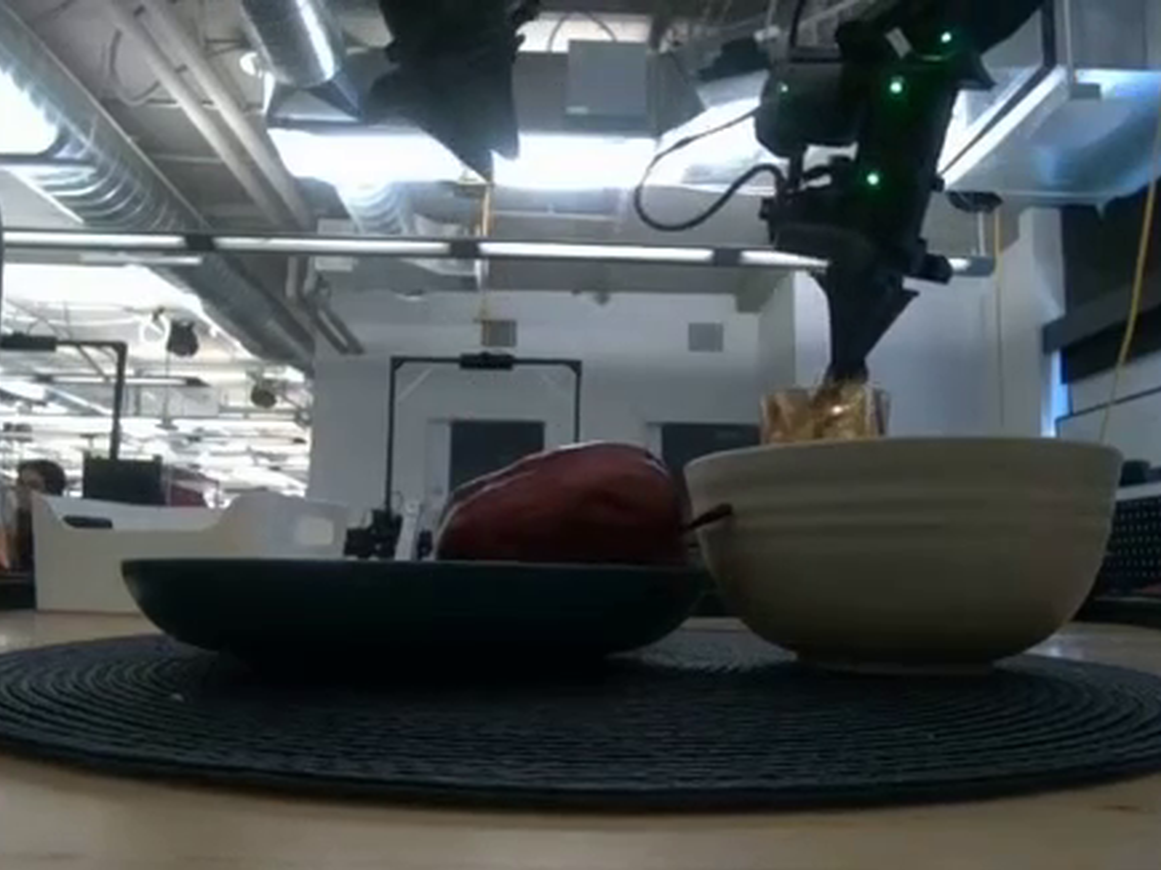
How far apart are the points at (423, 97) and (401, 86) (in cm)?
2.0
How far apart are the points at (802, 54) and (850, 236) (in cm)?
18.9
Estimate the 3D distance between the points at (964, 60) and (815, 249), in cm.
15.3
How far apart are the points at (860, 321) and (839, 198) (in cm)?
8.6
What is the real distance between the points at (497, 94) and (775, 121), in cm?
20.8
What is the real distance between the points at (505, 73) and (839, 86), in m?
0.23
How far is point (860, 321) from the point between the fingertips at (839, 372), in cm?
4.5
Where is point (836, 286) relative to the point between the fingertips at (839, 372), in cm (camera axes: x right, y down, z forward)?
-1.1, -5.7, -2.8
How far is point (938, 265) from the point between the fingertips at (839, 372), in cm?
10.7
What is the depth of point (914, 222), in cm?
59.2
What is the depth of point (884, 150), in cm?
58.0
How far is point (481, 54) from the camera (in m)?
0.54
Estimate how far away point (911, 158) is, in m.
0.58
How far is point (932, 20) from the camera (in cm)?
55.7
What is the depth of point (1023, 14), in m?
0.56
